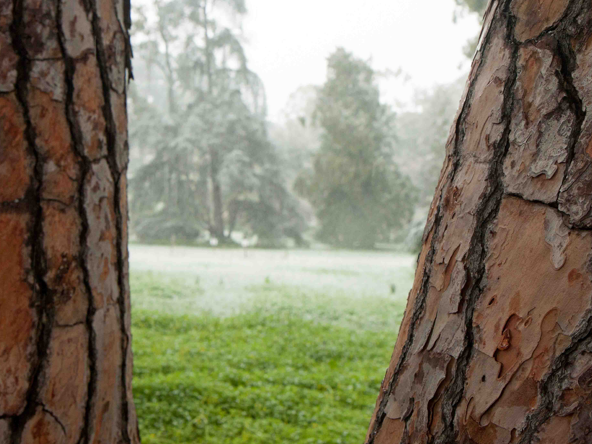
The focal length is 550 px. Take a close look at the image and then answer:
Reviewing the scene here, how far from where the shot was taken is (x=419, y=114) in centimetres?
2313

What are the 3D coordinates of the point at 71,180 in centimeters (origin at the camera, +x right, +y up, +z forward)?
(-36, 7, 88)

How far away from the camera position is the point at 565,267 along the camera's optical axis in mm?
531

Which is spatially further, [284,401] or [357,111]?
[357,111]

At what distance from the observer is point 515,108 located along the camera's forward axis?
578 millimetres

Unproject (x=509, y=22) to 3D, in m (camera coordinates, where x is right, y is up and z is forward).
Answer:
(0.23, 0.22, 0.60)

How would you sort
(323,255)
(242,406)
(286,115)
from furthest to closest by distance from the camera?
1. (286,115)
2. (323,255)
3. (242,406)

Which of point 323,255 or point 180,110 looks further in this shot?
point 180,110

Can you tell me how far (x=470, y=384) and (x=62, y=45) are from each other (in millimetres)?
788

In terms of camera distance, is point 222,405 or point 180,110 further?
point 180,110

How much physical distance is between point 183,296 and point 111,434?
686 cm

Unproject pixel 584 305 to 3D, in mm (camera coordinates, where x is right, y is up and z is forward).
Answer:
(274, -79, 518)

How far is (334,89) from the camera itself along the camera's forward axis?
17621mm

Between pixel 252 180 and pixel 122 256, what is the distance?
50.9ft

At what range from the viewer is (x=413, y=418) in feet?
2.03

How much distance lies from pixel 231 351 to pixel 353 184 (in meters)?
13.2

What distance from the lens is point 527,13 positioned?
1.91ft

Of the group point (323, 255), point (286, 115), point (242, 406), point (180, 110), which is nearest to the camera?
point (242, 406)

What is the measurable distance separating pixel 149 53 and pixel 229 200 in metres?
5.50

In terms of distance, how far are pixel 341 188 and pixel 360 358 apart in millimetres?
13075

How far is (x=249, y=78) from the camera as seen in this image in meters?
17.3

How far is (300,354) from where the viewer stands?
187 inches

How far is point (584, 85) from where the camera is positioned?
0.53 m
